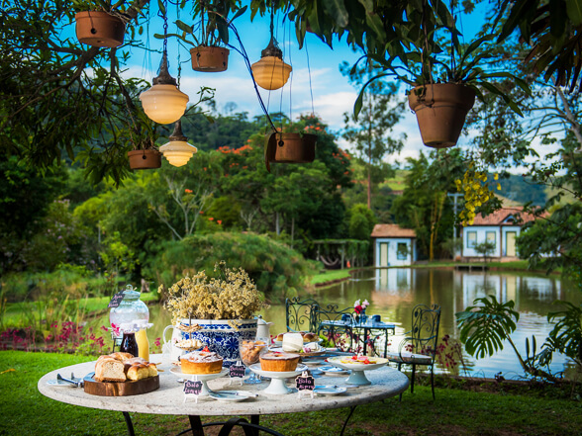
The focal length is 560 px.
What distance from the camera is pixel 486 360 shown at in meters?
7.42

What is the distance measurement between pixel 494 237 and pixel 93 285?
28.3m

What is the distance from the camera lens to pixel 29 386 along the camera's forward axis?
547 centimetres

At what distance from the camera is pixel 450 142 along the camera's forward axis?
213 centimetres

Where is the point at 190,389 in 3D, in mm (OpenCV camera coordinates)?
(-386, 658, 2164)

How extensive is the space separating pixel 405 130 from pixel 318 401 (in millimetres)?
32649

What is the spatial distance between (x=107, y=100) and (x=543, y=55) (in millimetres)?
3574

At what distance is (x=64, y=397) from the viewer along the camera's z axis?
7.26 ft

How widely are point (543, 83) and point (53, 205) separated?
13997 millimetres

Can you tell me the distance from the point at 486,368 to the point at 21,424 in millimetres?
5162

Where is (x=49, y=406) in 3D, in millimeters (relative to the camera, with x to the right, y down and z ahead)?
(-2083, 1634, 4893)

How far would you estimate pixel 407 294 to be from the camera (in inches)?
637

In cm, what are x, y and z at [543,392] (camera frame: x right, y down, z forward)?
(245, 169, 539)

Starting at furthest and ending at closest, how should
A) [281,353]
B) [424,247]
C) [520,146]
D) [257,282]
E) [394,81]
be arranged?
1. [424,247]
2. [257,282]
3. [394,81]
4. [520,146]
5. [281,353]

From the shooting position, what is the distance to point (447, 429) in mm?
4208

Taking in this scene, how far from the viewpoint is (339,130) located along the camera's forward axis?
31797 millimetres

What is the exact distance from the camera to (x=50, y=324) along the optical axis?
315 inches

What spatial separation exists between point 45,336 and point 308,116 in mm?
20385

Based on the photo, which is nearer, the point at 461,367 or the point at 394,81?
the point at 461,367

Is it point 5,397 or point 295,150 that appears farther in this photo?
point 5,397

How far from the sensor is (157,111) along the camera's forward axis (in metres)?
3.10

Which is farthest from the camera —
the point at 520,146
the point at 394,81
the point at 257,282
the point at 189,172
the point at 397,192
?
the point at 397,192

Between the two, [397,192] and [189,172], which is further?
[397,192]
